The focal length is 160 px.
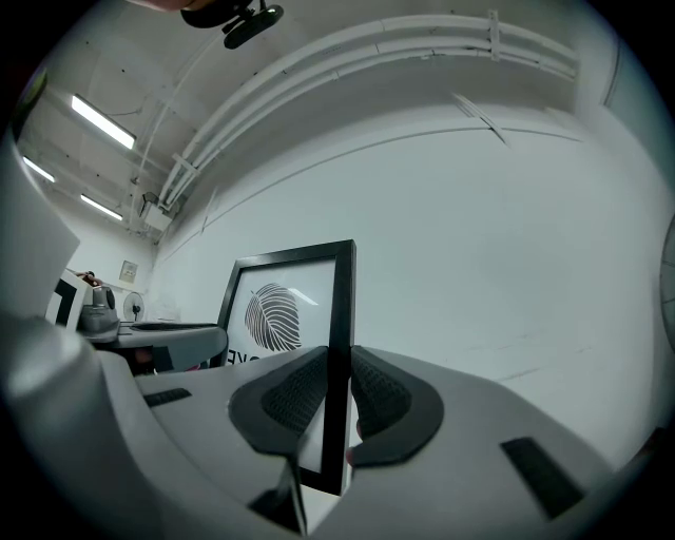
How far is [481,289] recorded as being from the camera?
38.8cm

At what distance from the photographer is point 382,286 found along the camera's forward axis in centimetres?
52.1

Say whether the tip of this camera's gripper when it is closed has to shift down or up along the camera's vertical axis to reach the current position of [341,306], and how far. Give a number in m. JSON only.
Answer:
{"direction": "up", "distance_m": 0.024}

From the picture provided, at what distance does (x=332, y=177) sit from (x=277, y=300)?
0.830 metres

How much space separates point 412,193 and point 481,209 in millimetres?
272

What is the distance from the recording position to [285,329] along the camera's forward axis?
0.128 m

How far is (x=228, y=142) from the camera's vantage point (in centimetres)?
109.7

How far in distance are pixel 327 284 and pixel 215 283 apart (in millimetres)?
1205

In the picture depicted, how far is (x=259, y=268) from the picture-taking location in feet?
0.508

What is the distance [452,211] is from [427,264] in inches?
9.18

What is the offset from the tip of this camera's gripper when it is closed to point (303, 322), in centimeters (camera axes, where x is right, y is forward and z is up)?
(-2.2, 2.0, 0.8)

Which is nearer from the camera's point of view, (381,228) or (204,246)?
(381,228)

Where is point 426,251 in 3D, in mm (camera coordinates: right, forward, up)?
(296, 494, 57)

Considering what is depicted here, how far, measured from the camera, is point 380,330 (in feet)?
1.575

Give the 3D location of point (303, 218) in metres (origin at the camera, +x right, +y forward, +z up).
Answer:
(-0.179, 0.772, 0.251)

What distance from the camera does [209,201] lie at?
163.3cm

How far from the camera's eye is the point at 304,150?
103.3cm

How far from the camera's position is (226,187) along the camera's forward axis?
151.3 centimetres

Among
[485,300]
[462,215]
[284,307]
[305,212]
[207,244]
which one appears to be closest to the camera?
[284,307]

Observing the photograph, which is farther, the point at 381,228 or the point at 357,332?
the point at 381,228

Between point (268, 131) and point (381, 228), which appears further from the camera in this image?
point (268, 131)

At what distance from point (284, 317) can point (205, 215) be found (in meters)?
2.193

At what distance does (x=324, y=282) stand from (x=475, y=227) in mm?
597

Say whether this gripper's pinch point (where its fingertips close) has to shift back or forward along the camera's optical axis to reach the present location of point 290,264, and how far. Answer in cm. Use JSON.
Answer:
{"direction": "forward", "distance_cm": 4.0}

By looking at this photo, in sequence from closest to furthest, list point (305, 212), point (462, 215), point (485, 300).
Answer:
point (485, 300) → point (462, 215) → point (305, 212)

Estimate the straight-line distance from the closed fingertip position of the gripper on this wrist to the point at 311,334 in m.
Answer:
0.020

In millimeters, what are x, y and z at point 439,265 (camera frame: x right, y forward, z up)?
(325, 465, 11)
